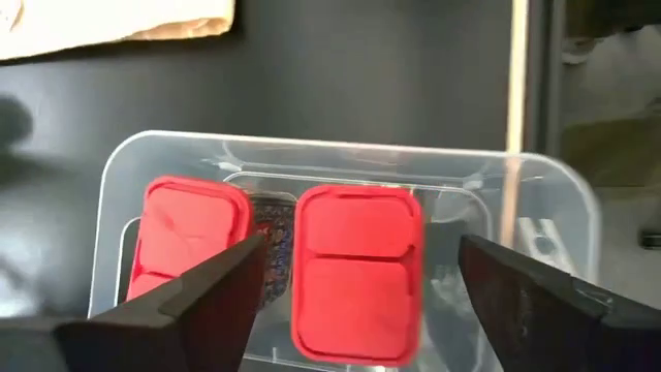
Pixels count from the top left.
A string stretched from point (124, 210) to point (121, 14) would measure 14.5 cm.
When point (138, 150) and point (321, 260) are compared by camera distance, the farther is point (138, 150).
distance from point (138, 150) to point (311, 348) is roughly 11.3 cm
